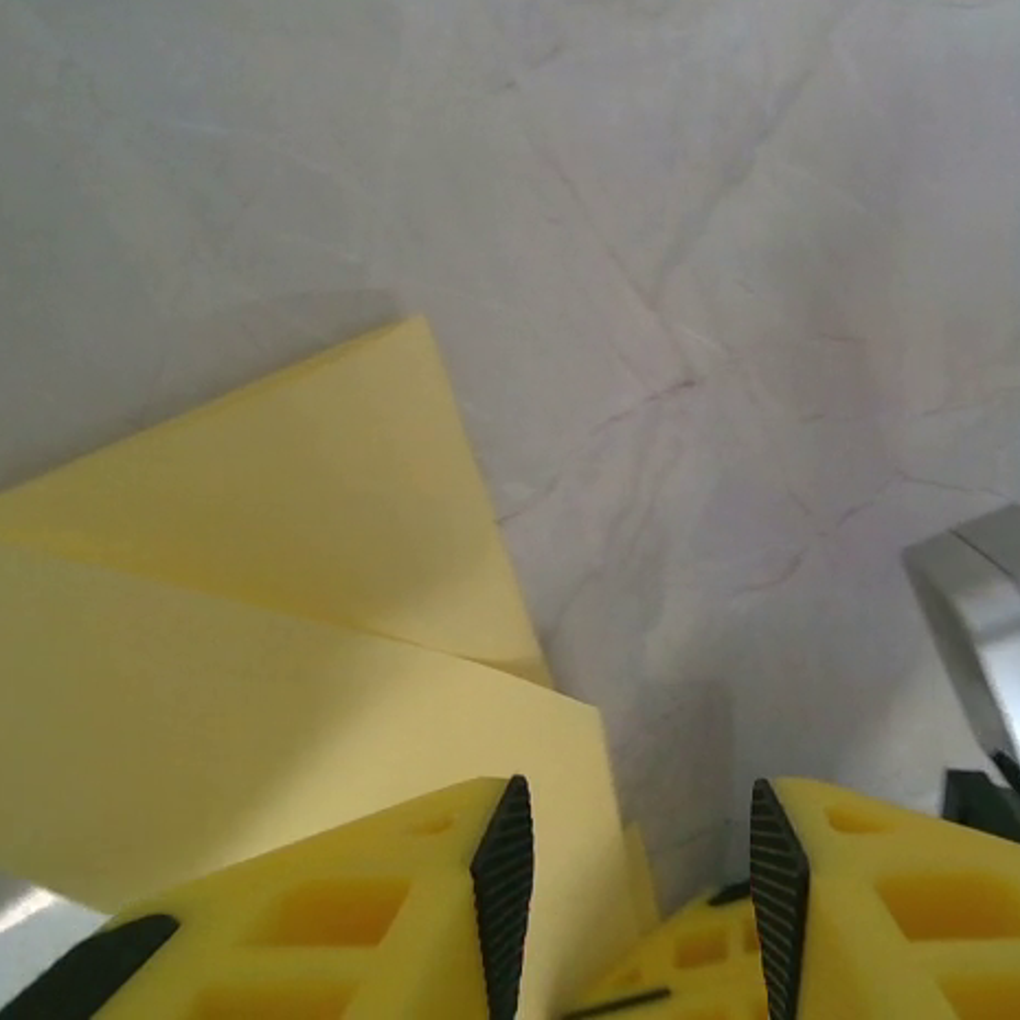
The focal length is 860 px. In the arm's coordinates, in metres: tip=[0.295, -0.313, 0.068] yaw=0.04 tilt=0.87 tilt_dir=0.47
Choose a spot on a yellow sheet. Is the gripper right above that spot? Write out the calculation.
Yellow sheet: at (321, 494)
Where the gripper would land: (414, 720)
Offset right in the image ≈ -0.013 m
Offset up in the image ≈ 0.034 m
Image right, in the arm's axes = (cos(yaw), sin(yaw)) = (cos(0.04), sin(0.04)) = (0.999, 0.040)
Image up, in the arm's axes = (-sin(yaw), cos(yaw)) = (-0.040, 0.999)
Move = offset right × image right + offset up × image up = -0.013 × (0.999, 0.040) + 0.034 × (-0.040, 0.999) = (-0.014, 0.033) m
Target = tip + move = (0.295, -0.313) + (-0.014, 0.033) = (0.281, -0.280) m
Distance to move = √((-0.014)² + 0.033²) = 0.036 m
Lined up (within 0.02 m)? 0.036 ≥ 0.02, so no
